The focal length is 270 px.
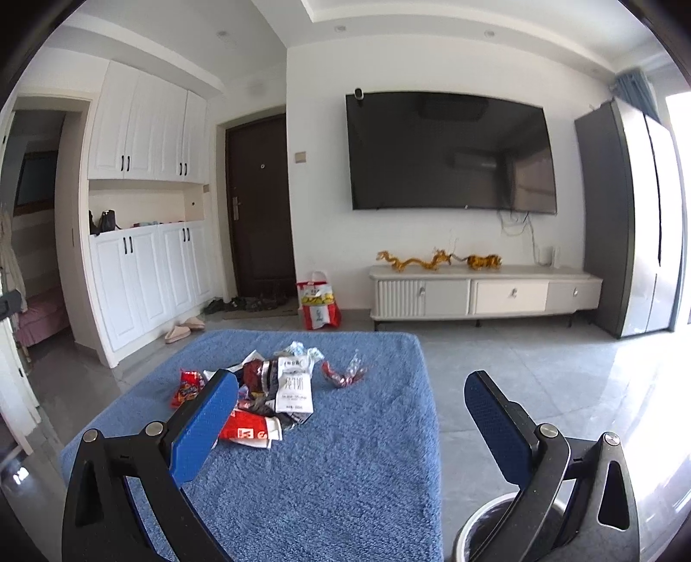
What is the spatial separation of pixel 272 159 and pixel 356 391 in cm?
262.3

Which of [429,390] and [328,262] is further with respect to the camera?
[328,262]

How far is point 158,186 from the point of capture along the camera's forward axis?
1.85 m

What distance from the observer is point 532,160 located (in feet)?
4.77

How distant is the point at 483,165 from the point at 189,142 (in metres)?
2.65

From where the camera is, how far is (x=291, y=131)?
1745 mm

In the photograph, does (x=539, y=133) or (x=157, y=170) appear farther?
(x=157, y=170)

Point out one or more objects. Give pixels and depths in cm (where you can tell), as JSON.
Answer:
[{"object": "white TV cabinet", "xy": [483, 296], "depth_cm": 155.9}, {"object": "blue table", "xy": [345, 475], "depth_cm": 26.1}, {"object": "clear red wrapper", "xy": [344, 378]}, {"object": "white printed packet", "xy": [295, 384], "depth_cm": 37.7}, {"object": "red shopping bag", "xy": [318, 302], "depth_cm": 180.0}, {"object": "red-and-white packet", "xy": [248, 430], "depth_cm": 29.3}]

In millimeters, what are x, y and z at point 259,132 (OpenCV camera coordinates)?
(-968, -1714, 2311)

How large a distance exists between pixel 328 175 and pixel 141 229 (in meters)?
1.55

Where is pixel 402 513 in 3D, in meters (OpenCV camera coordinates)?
(0.052, 0.223, 0.201)

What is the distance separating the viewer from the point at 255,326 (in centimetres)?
204.4

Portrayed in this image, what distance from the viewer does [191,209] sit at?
2403 millimetres

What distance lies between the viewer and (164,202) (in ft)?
6.70

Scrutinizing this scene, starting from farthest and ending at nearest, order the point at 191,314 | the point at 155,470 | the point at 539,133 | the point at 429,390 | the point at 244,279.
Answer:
the point at 244,279
the point at 191,314
the point at 539,133
the point at 429,390
the point at 155,470

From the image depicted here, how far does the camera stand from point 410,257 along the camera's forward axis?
1.82 metres

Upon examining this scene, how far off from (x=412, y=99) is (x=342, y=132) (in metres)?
0.57

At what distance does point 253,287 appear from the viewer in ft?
9.16
